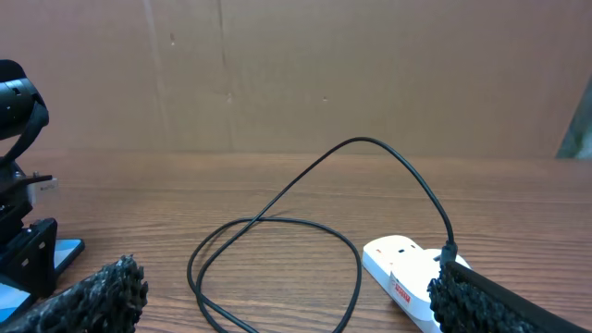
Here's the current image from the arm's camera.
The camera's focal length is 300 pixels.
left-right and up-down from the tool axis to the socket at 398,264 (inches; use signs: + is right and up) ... (4, -5)
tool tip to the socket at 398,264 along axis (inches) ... 6
